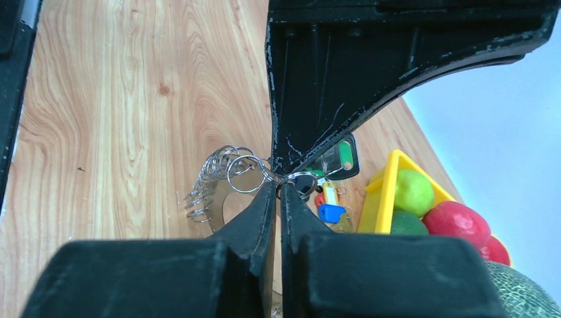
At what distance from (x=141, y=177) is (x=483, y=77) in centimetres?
68.6

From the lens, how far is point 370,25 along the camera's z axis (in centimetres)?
10.7

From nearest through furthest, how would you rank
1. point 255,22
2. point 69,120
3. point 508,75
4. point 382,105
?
point 382,105 → point 69,120 → point 255,22 → point 508,75

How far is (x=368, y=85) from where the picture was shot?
11.8cm

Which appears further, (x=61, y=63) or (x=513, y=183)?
(x=513, y=183)

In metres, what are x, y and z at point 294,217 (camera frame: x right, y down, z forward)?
(0.006, 0.020, 0.096)

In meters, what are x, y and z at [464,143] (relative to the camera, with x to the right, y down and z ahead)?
(0.410, -0.031, 0.619)

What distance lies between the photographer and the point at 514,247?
21.06 inches

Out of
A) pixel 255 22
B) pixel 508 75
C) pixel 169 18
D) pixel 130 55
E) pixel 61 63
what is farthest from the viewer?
pixel 508 75

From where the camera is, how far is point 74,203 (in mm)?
213

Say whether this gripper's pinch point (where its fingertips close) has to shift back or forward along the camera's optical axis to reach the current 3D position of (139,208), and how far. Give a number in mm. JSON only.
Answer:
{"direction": "forward", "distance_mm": 87}

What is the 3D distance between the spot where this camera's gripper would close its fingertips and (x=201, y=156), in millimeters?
168

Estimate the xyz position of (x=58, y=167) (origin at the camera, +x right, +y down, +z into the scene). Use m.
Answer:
(-0.172, 0.008, 0.220)

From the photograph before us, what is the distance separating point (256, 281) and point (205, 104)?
12.30 inches

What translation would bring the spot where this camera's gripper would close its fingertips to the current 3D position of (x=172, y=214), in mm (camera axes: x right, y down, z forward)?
(-86, 33, 100)

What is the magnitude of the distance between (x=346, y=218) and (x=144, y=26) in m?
0.353

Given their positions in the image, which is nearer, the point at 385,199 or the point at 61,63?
the point at 61,63

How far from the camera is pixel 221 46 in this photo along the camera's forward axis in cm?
41.9

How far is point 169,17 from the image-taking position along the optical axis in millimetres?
387

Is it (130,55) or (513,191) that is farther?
(513,191)

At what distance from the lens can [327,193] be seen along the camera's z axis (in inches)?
14.20

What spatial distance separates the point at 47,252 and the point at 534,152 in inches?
28.38

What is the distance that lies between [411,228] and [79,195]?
1.072ft

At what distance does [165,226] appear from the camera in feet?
0.789

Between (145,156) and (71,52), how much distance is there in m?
0.132

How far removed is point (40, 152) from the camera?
8.62 inches

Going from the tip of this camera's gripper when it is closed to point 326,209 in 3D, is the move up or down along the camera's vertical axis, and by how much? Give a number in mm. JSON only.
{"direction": "down", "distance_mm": 45}
